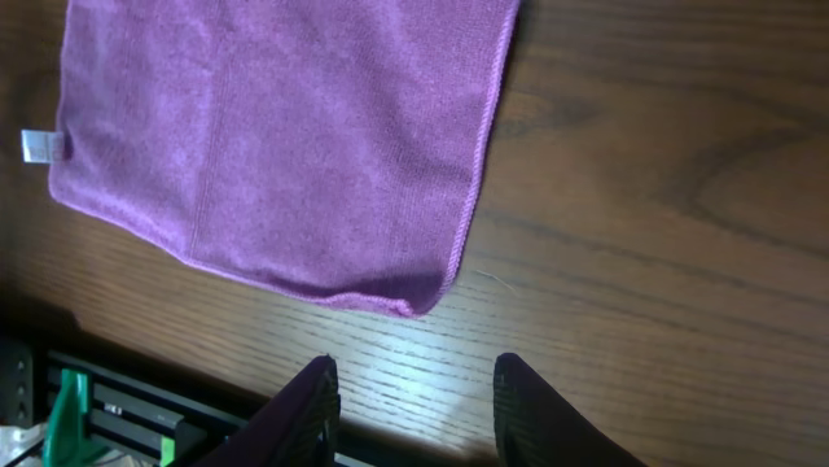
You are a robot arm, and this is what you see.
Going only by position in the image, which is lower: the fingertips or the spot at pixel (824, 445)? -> the spot at pixel (824, 445)
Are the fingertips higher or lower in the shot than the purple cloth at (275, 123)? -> lower
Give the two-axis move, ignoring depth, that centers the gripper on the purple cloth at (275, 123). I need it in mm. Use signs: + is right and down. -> [-82, -26]
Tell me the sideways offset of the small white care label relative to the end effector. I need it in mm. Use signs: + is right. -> -249
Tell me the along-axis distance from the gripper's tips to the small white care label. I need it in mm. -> 205
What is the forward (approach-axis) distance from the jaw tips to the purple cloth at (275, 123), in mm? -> 180
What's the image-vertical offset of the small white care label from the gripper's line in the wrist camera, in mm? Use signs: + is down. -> -10
